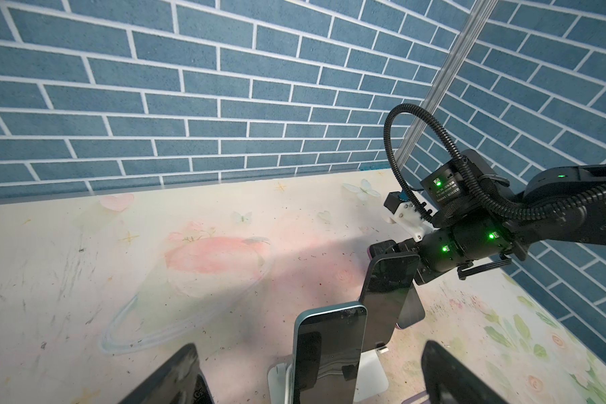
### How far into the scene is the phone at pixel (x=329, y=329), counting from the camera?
20.4 cm.

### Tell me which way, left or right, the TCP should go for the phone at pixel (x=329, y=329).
Right.

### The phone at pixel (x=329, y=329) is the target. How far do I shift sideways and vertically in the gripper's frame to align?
Right by 2.1 cm, down by 8.5 cm.

